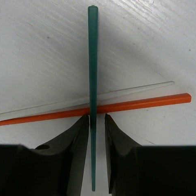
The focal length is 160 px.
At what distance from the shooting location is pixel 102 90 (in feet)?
0.463

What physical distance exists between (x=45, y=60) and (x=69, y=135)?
0.068m

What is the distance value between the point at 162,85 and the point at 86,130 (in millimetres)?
76

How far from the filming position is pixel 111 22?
4.60 inches

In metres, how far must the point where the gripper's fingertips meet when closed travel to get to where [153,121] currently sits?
0.056

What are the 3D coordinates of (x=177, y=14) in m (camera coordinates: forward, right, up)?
(0.113, 0.058, 0.060)

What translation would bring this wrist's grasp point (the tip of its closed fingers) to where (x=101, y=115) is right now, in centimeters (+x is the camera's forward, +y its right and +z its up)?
(0.4, 0.5, 0.2)

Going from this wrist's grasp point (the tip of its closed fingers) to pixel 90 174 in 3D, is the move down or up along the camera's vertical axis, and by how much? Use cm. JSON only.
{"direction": "down", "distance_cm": 7.4}

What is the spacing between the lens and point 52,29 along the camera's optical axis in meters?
0.120

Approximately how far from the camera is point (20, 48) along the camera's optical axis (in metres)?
0.127

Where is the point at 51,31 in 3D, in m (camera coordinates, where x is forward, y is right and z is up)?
(0.121, -0.035, 0.049)

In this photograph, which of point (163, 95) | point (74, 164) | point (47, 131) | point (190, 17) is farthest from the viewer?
point (47, 131)

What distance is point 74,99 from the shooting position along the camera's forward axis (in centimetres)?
14.6

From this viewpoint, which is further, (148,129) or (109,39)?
(148,129)

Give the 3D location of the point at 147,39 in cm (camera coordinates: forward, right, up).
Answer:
(12.1, 3.8, 4.5)

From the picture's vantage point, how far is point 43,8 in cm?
11.4

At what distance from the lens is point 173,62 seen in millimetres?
128

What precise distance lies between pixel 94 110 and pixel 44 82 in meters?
0.050

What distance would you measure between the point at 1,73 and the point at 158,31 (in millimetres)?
131

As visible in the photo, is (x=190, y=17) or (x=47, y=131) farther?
(x=47, y=131)

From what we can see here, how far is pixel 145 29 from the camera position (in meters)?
0.118

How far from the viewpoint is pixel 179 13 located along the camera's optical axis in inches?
4.44

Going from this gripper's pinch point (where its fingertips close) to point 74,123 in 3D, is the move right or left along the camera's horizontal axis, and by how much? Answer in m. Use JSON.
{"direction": "left", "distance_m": 0.022}

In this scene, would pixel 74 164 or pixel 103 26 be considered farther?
pixel 103 26

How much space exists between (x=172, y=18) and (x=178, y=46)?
0.072 ft

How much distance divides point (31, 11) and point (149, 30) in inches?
3.40

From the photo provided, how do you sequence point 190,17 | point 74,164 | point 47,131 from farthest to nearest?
point 47,131 > point 190,17 > point 74,164
